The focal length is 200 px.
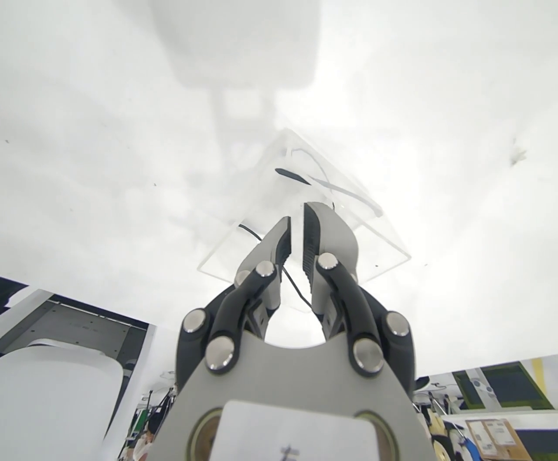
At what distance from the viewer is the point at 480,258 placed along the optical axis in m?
0.176

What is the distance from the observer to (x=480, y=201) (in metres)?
0.138

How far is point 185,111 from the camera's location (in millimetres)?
103

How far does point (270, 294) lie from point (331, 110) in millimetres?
96

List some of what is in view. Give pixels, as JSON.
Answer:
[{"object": "thin black zip tie", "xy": [294, 175]}, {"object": "small clear plate", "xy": [383, 245]}]

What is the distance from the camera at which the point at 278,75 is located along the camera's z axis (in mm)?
93

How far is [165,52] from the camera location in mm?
88

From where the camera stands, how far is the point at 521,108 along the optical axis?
3.98 inches

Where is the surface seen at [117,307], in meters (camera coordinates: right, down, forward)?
(-0.218, 0.112, 0.238)

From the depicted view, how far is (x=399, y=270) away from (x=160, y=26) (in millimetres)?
234

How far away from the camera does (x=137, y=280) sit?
0.658 feet

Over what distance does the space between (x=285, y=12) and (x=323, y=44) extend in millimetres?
20

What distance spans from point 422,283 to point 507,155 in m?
0.137

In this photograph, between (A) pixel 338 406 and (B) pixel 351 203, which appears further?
(B) pixel 351 203

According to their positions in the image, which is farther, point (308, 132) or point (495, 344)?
point (495, 344)

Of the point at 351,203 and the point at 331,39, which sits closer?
the point at 331,39

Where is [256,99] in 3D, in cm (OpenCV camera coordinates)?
(-2.0, -6.0, 10.0)

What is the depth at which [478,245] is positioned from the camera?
16.5 cm
